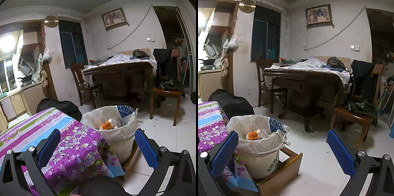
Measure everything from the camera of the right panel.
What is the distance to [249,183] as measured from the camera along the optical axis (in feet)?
1.103

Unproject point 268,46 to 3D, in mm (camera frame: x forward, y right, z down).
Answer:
(2150, -575, -1142)

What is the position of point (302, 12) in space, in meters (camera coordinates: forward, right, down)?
(1.943, 0.230, -2.006)

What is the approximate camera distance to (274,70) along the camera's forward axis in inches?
44.12

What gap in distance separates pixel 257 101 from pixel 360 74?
73.25 inches

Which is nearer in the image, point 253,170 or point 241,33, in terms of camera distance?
point 253,170

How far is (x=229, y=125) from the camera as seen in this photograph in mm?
412

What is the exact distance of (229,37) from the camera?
54.84 inches

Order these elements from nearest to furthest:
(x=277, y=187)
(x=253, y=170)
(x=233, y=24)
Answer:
(x=253, y=170)
(x=277, y=187)
(x=233, y=24)

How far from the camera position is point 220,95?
4.600 ft

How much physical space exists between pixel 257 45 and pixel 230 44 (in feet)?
2.111

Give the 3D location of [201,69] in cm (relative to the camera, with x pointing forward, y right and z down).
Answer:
(166.7, -209.9, -68.7)

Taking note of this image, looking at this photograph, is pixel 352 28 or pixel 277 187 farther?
pixel 352 28

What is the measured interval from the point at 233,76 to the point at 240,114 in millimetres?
682

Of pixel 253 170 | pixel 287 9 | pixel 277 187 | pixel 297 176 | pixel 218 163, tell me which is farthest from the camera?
pixel 287 9

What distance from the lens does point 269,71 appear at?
117.2 cm

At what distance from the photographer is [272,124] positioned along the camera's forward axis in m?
0.518

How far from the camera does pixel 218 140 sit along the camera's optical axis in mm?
286

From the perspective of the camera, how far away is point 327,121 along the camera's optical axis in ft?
5.272

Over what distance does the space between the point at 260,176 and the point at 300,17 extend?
2.802 meters

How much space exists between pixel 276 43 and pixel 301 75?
1.879 m

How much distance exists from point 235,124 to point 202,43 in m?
3.896

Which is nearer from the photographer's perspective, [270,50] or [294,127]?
[294,127]
